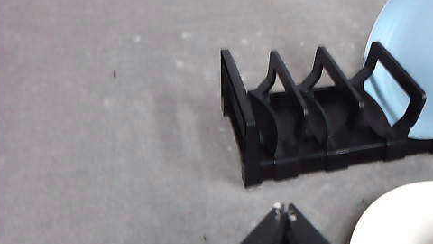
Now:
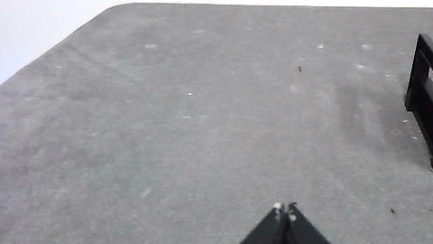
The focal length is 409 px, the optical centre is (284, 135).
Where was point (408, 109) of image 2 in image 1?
[224, 115]
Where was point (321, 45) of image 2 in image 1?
[138, 38]
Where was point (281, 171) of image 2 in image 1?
[95, 215]
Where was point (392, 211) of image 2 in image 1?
[205, 238]
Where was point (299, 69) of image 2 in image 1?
[114, 74]
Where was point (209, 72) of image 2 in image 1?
[6, 93]
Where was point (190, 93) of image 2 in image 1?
out of view
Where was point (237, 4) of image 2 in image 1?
out of view
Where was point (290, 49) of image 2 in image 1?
[103, 47]
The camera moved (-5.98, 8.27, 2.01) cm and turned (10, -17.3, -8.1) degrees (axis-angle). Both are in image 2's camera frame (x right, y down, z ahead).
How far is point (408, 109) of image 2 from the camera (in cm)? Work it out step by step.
Same point in image 1: (224, 115)
Lens distortion: small
Corrected for the turn = (224, 115) rotated by (-10, 17.3, 8.1) degrees = (347, 188)
Shift in y = 188 - 109 = 79 px
Pixels from centre = 188 - 135 = 53 px
Depth = (focal length * move down - pixels from centre * move ahead) / shift = (409 * 8.27 - 53 * 2.01) / 79 = (3382.43 - 106.53) / 79 = 3275.9 / 79 = 41.5 cm
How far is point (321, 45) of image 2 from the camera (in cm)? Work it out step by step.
Same point in image 1: (138, 38)
Lens distortion: small
Corrected for the turn = (138, 38) rotated by (-10, 17.3, 8.1) degrees = (278, 105)
Shift in y = 105 - 45 = 60 px
Pixels from centre = 105 - 135 = -30 px
Depth = (focal length * move down - pixels from centre * move ahead) / shift = (409 * 8.27 - (-30) * 2.01) / 60 = (3382.43 - (-60.3)) / 60 = 3442.73 / 60 = 57.4 cm
